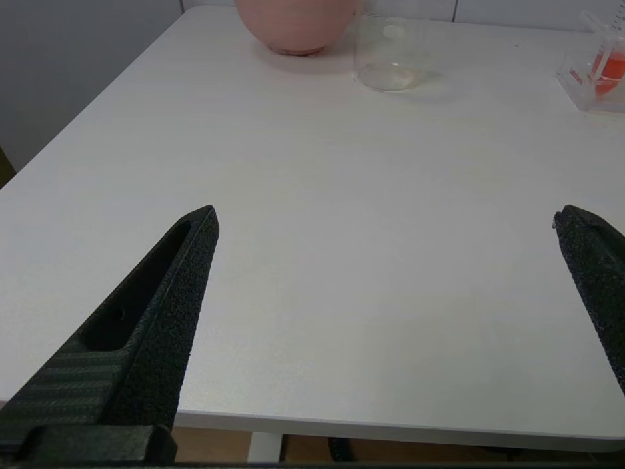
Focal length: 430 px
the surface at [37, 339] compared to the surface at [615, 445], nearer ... the surface at [615, 445]
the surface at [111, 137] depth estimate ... 39.1 centimetres
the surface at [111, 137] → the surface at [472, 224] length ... 31.3 centimetres
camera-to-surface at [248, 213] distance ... 31.7 centimetres
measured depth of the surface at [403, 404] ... 21.1 centimetres
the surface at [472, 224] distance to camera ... 30.3 centimetres
